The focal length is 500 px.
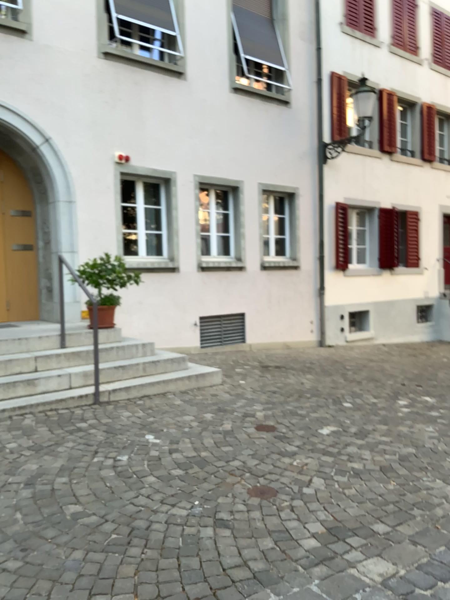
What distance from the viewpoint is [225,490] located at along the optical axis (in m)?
3.17

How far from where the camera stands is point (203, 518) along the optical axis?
2.80 metres

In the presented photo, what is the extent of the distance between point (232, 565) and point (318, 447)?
162 centimetres

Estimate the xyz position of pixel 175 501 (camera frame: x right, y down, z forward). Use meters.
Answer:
(-0.29, 1.24, 2.99)

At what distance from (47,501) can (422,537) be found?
211cm

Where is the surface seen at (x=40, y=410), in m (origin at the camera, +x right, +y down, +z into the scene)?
(-1.75, 1.11, 4.78)

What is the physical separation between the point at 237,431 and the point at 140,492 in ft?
4.21

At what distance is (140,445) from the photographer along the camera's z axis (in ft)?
12.8

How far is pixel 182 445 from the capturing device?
3.89 m

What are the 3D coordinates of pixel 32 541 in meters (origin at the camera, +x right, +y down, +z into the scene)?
(-0.96, 1.24, 2.52)

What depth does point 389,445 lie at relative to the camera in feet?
12.8

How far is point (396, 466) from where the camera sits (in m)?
3.64

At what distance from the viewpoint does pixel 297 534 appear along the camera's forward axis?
2.62 m

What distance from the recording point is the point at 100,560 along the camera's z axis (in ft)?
7.84

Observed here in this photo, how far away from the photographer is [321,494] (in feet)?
10.4
